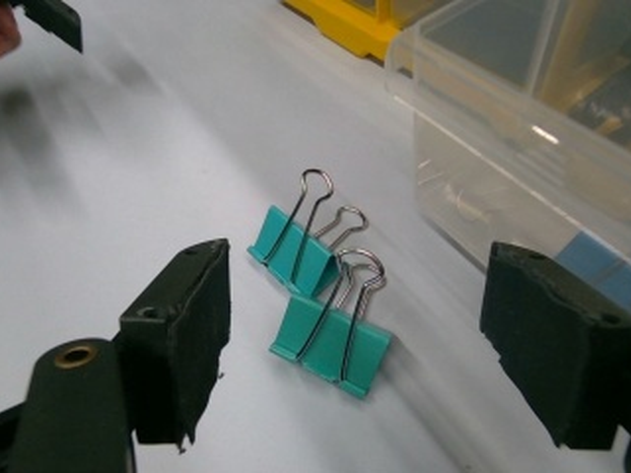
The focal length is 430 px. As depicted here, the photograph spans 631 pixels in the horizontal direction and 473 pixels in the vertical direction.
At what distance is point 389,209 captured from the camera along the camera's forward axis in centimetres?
22.0

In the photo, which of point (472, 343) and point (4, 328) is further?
point (4, 328)

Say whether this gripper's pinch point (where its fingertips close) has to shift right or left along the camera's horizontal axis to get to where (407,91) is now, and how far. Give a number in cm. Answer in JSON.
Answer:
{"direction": "right", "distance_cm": 1.8}

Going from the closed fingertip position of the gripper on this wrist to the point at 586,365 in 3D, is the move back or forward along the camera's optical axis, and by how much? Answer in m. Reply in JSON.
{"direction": "back", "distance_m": 0.044}

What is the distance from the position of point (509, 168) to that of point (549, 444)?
0.107 m

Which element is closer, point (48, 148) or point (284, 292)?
point (284, 292)

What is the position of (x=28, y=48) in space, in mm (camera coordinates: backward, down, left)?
(-377, -167, 254)

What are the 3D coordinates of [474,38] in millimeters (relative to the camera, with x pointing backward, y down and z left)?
(-141, -66, -53)

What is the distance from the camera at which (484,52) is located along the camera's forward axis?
15.0 cm

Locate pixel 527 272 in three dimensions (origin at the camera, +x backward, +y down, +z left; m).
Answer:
(-0.085, 0.007, -0.042)

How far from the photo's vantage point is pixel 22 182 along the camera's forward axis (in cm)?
27.2

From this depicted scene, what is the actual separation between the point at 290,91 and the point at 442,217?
0.150 m

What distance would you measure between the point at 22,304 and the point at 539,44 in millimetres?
265

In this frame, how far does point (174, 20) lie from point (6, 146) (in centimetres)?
17.2

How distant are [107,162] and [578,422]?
0.278 metres

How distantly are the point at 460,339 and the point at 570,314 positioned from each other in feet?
0.359

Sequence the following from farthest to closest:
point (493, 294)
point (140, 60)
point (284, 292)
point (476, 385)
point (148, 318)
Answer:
point (140, 60), point (284, 292), point (476, 385), point (493, 294), point (148, 318)

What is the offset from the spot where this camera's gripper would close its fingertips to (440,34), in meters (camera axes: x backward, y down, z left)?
(-0.017, -0.068, -0.029)

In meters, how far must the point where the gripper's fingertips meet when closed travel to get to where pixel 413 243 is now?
0.101

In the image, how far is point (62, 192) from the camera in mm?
261

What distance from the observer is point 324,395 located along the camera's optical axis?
0.171 metres

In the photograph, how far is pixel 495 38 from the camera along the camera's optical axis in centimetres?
14.8

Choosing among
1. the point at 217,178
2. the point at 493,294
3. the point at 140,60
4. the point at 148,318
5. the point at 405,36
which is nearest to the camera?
the point at 148,318

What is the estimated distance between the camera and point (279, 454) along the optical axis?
0.160 meters

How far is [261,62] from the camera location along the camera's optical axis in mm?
315

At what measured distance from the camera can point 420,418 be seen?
16.1 centimetres

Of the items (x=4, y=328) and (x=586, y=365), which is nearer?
(x=586, y=365)
